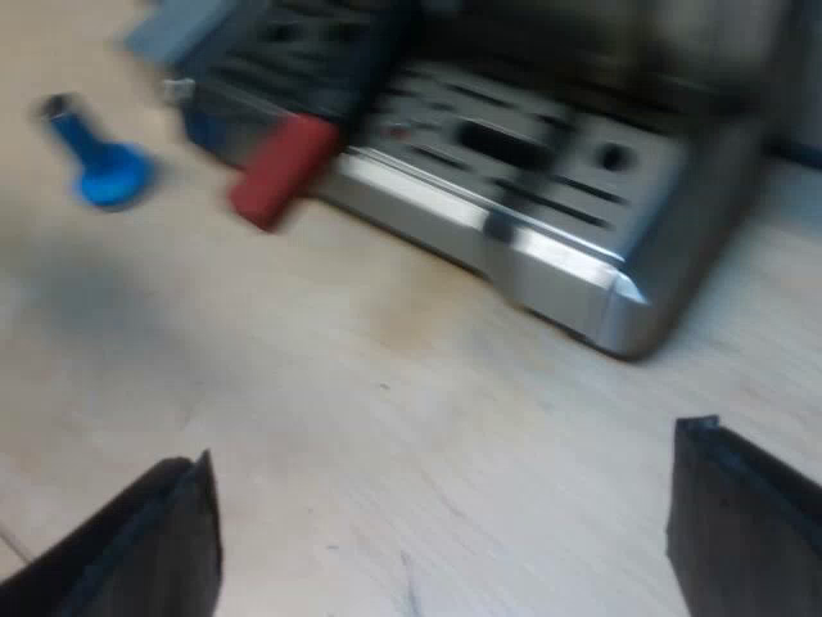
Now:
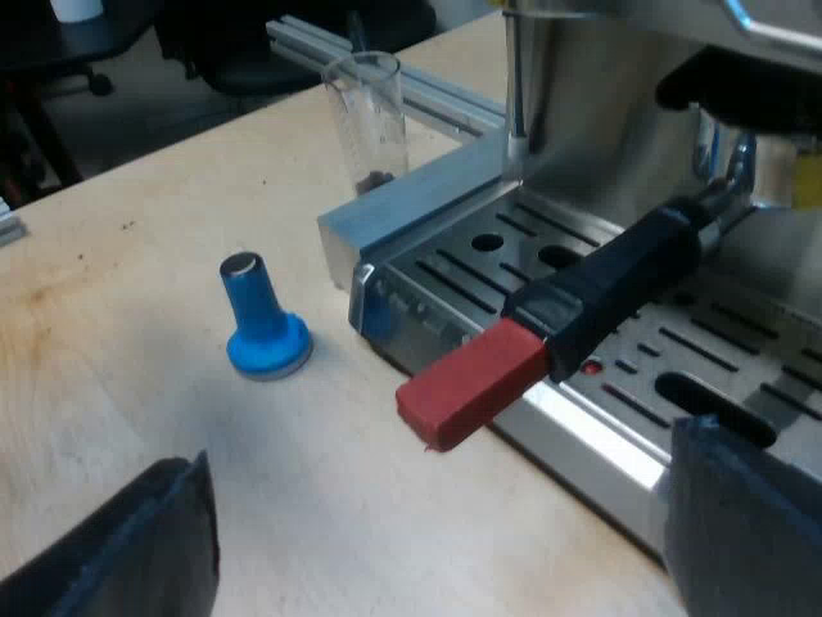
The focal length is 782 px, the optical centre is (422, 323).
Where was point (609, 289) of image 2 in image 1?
[379, 67]
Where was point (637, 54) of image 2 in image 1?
out of view
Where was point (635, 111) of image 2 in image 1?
out of view
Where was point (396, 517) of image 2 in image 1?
[272, 297]
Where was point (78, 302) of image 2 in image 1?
out of view
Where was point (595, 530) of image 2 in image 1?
[434, 266]
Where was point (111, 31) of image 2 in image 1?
out of view
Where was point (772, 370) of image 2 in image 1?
[546, 100]
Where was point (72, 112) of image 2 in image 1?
out of view
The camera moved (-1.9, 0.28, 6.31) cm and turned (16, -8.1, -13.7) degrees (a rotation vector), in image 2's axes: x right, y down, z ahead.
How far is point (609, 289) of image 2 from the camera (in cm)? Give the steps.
In image 1: (379, 67)
Lens distortion: small
Corrected for the turn = (379, 67) rotated by (-16, 8.1, 13.7) degrees = (523, 302)
Parallax in x = 523 - 609 = -86 px
Pixels from centre = 523 - 422 = 101 px
Depth = (focal length * move right - pixels from centre * move ahead) / parallax = (782 * (-1.9) - 101 * 6.31) / (-86) = (-1485.8 - 637.31) / (-86) = -2123.11 / (-86) = 24.7 cm
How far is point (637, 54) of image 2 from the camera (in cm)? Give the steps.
In image 1: out of view, so can't triangulate
Depth by eye ~ 38.1 cm
